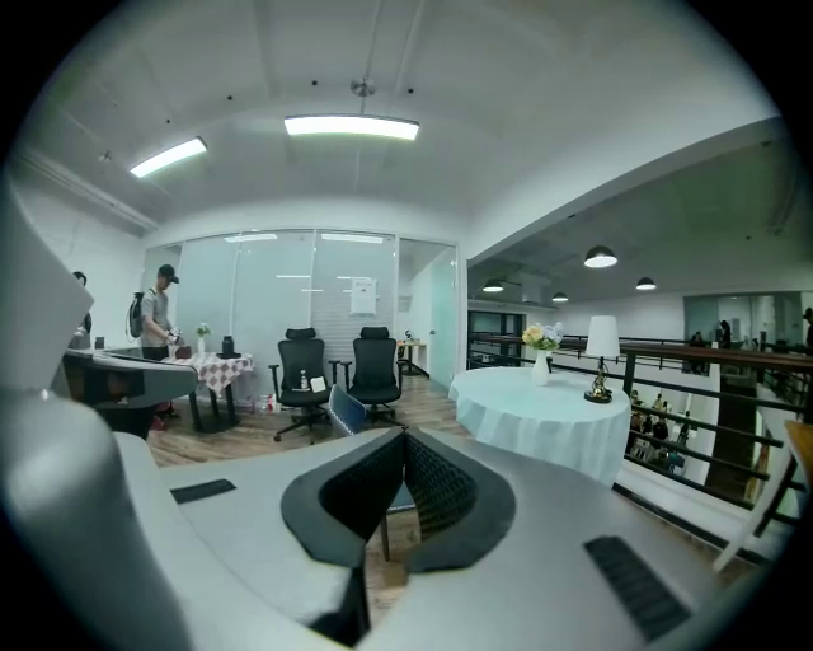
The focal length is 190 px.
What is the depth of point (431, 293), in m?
3.686
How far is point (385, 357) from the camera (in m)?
2.211
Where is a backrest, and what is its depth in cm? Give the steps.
Location: (374, 349)
Edge pixels: (355, 357), (394, 357)
Size in the image = 394 − 355 = 39 px
True size ≈ 45.8 cm
Distance from the camera = focal length × true size ÷ size in the image = 190 × 45.8 ÷ 39 = 223.1 cm
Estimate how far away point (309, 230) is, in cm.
221.9
